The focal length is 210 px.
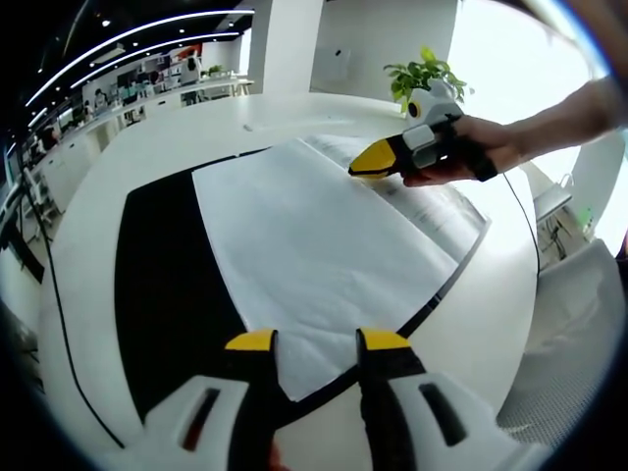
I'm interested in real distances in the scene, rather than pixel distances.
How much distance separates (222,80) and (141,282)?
3033 millimetres

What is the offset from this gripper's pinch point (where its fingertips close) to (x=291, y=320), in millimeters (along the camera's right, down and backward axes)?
(-20, -2, -15)

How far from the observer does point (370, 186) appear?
0.245 m

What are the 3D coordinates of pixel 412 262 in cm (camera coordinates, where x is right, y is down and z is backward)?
(8.7, 2.4, -17.3)

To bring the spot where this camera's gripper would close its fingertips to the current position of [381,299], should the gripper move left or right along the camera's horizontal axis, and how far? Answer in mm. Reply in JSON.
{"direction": "right", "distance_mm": 45}

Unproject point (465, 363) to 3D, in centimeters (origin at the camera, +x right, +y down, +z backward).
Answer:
(12.1, 10.4, -11.2)

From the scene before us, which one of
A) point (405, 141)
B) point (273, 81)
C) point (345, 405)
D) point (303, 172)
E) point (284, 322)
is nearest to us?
point (345, 405)

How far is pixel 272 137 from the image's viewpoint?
0.358 meters

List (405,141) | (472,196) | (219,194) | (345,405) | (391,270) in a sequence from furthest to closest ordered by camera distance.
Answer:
(472,196), (219,194), (405,141), (391,270), (345,405)

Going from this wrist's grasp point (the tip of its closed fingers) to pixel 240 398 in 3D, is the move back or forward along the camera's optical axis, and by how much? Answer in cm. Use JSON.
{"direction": "back", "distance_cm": 6.6}

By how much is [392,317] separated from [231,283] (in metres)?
0.123

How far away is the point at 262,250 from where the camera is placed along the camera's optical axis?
0.554ft

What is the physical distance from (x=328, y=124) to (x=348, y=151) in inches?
8.67

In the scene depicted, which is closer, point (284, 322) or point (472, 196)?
point (284, 322)

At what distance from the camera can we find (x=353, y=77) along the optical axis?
2349 mm

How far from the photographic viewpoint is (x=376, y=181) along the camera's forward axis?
256 millimetres

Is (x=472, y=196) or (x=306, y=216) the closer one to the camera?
(x=306, y=216)

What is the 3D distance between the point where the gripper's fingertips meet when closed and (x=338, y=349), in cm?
1.9

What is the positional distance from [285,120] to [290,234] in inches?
15.95

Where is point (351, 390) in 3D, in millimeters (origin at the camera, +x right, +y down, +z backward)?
(22, 97, -102)

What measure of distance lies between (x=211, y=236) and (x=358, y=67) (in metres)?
3.237

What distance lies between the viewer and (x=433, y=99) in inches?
7.44

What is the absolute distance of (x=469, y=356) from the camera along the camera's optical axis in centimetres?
11.5

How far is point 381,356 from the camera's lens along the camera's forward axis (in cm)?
7.7

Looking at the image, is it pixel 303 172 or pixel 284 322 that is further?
pixel 303 172

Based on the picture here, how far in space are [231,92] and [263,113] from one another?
360.0 cm

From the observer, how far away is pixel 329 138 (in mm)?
340
